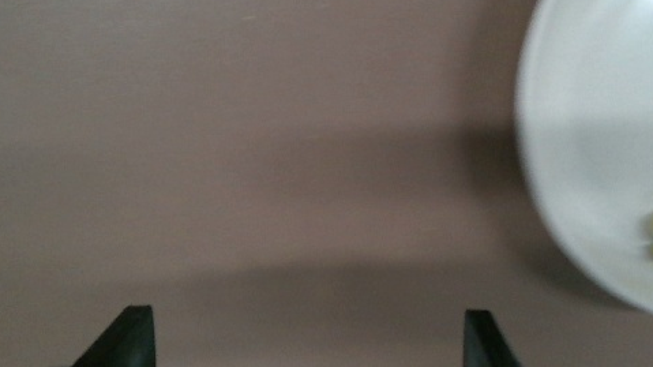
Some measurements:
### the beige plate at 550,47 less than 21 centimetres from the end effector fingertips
Yes

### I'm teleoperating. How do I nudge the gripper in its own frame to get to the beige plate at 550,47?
Right: 9.2 centimetres; up: 8.7 centimetres; forward: 5.6 centimetres

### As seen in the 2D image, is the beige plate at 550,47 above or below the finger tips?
Above

